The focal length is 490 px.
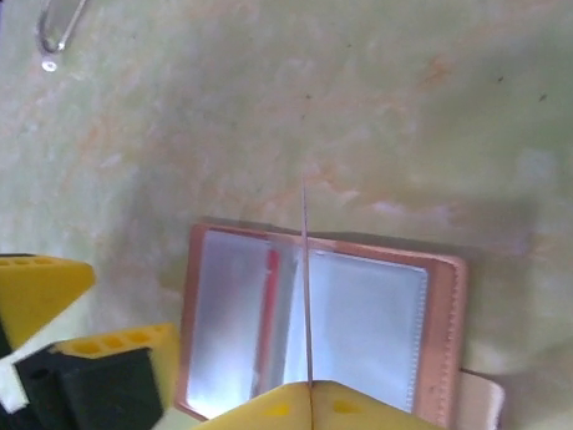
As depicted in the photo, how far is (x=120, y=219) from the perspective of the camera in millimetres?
343

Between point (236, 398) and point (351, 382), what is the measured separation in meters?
0.07

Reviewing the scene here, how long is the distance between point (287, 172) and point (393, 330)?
9.4 cm

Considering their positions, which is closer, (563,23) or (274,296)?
(563,23)

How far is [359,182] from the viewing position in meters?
0.21

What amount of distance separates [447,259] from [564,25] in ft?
0.29

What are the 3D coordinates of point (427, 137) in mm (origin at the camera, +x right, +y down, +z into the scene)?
(56, -31, 190)

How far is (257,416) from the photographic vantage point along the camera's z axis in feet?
0.25

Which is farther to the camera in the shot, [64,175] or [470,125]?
[64,175]

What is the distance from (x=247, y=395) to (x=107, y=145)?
0.728 feet

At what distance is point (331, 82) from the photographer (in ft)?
0.74

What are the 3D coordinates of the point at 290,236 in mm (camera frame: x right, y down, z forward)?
(2, 10, 232)

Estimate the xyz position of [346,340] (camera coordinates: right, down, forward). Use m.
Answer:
(0.025, 0.052, 0.201)

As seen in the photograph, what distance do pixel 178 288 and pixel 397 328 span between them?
0.492 feet

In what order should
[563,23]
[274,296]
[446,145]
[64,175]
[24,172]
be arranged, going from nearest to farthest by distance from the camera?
1. [563,23]
2. [446,145]
3. [274,296]
4. [64,175]
5. [24,172]

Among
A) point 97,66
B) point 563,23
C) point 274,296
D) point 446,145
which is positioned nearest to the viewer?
point 563,23

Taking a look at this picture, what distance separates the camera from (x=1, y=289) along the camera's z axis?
273 millimetres

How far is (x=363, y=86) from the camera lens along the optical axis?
21.4 cm

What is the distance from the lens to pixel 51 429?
18.5 centimetres

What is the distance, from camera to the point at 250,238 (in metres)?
0.24

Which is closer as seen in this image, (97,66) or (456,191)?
(456,191)

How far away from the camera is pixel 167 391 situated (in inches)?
8.61

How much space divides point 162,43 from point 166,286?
161 millimetres
